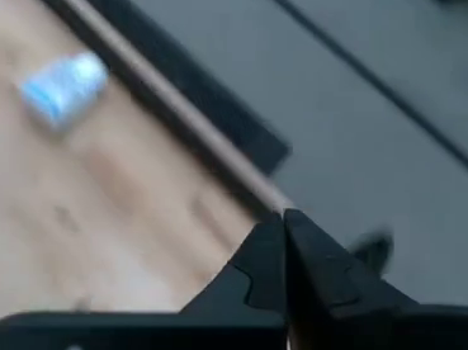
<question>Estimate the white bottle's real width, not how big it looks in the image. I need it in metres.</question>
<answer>I'd put it at 0.059 m.</answer>
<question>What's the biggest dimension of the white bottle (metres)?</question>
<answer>around 0.103 m</answer>
